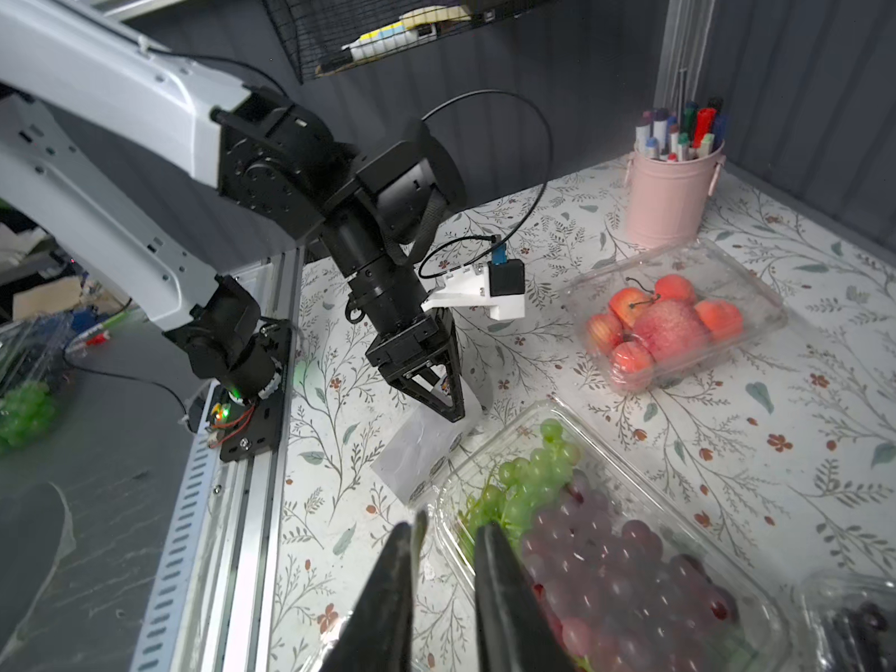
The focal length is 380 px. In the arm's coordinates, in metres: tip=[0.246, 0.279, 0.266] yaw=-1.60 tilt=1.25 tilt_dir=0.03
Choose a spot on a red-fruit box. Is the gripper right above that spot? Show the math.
Red-fruit box: pixel (687, 304)
Where the gripper would land: (515, 669)
Offset right in the image ≈ 0.216 m
Offset up in the image ≈ 0.272 m
Image right, in the arm's axes = (cos(yaw), sin(yaw)) = (cos(-1.60), sin(-1.60)) = (-0.029, -1.000)
Image up, in the arm's axes = (-sin(yaw), cos(yaw)) = (1.000, -0.029)
Move = offset right · image right + offset up · image up = 0.216 · (-0.029, -1.000) + 0.272 · (1.000, -0.029) = (0.266, -0.224) m
Goal = tip + move = (0.246, 0.279) + (0.266, -0.224) = (0.512, 0.055) m
Distance to move = √(0.266² + (-0.224)²) = 0.348 m
Lined up (within 0.02 m)? 0.348 ≥ 0.02, so no
